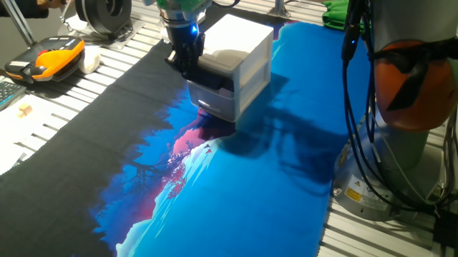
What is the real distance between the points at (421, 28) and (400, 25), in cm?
2.7
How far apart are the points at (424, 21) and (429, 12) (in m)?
0.013
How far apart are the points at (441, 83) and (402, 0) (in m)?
0.127
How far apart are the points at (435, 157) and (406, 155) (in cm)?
6.9
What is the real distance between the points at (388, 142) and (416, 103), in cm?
19.0
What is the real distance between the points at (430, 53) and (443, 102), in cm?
7.3
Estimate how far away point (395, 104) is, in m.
0.502
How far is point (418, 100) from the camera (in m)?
0.479
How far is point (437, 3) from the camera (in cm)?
43.2
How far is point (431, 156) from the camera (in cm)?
64.8
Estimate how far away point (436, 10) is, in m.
0.436
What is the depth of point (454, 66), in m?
0.454
